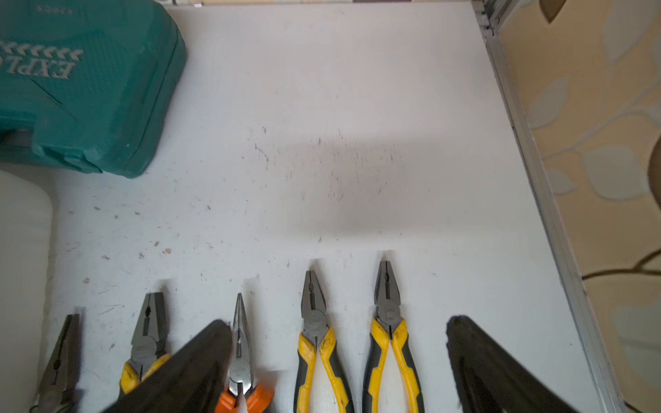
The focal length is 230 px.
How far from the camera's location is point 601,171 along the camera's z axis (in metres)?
0.256

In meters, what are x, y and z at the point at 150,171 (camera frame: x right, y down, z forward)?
(-0.215, -0.033, 0.270)

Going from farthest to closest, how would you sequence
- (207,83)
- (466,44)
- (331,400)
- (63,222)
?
(466,44) → (207,83) → (63,222) → (331,400)

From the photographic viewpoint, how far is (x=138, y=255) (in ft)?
0.795

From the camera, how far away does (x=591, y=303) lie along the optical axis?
27.5 centimetres

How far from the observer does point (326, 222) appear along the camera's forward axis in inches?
10.38

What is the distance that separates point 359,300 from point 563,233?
279 mm

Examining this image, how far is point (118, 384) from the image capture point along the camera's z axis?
0.690 ft

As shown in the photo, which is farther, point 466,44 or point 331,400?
point 466,44

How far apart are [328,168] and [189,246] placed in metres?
0.174

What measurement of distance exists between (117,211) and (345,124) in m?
0.278

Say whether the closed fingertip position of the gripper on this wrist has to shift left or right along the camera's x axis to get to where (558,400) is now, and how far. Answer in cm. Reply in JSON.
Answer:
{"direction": "right", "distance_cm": 5.2}

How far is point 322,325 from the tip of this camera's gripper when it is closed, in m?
0.138

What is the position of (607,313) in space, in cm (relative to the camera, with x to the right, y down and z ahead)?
(31.0, 11.8, 26.2)

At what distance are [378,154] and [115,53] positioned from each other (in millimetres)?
312

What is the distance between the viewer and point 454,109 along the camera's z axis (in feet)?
1.056

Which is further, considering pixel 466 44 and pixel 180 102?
pixel 466 44

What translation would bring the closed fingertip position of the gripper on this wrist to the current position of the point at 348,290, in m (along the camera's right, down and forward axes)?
(0.014, 0.036, 0.148)

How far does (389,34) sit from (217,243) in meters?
0.371

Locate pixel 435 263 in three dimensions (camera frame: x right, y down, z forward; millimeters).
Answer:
(111, 64, 256)

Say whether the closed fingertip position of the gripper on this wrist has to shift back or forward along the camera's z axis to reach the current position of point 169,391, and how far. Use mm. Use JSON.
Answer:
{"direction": "back", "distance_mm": 27}

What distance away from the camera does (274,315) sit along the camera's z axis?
23.3cm

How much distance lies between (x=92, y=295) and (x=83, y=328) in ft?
0.091

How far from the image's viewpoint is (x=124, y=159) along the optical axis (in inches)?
9.08

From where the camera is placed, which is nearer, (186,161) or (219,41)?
(186,161)

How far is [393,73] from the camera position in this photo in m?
0.335

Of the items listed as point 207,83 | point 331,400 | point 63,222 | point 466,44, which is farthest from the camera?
point 466,44
